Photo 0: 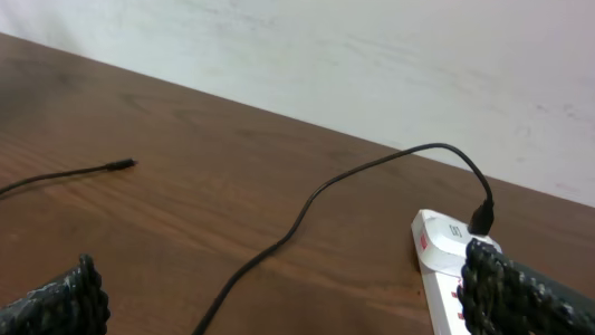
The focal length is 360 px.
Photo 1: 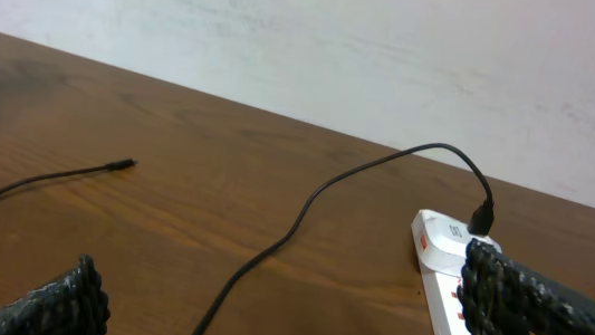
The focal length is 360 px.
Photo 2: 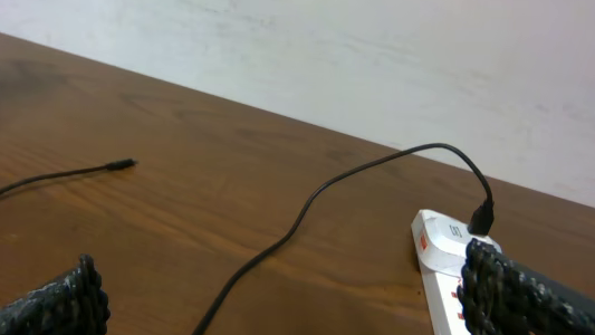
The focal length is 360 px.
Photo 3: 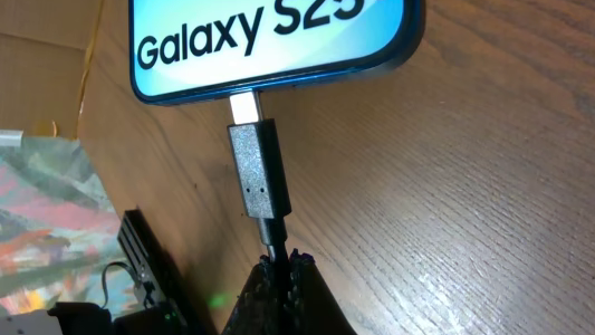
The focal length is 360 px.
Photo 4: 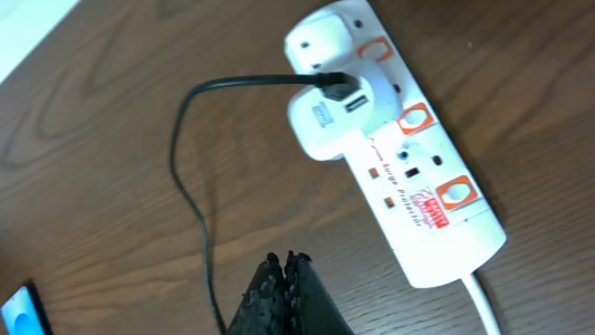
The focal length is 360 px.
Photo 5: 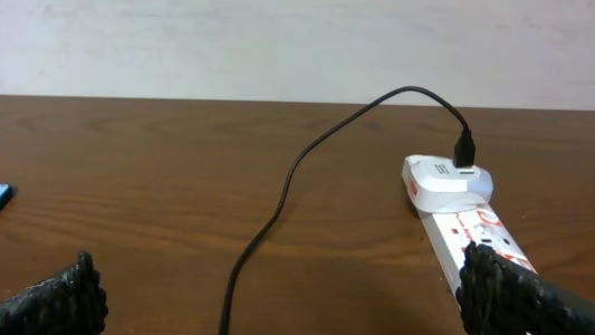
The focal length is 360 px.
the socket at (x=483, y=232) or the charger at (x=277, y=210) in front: The socket
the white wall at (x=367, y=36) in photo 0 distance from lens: 0.545 m
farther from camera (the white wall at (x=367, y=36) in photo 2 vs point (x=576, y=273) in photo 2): The white wall at (x=367, y=36) in photo 2
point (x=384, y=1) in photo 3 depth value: 0.067 m
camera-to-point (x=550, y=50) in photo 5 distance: 0.572 m
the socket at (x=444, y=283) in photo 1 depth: 0.330 m
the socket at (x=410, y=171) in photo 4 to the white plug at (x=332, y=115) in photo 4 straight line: 0.064 m
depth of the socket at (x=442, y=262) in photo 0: 0.337 m
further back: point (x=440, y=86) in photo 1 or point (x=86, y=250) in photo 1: Point (x=440, y=86) in photo 1
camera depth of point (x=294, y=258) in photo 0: 0.343 m
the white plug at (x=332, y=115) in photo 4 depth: 0.228 m
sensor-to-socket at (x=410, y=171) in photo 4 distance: 0.242 m
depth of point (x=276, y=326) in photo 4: 0.065 m
